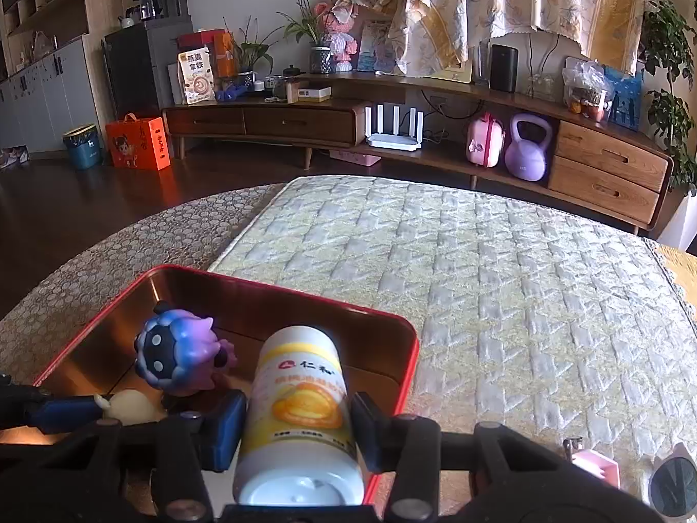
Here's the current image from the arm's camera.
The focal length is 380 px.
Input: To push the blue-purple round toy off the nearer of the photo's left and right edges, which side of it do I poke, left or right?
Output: Right
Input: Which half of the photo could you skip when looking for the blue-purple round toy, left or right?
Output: Right
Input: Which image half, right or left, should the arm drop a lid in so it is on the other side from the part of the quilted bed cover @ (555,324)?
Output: Left
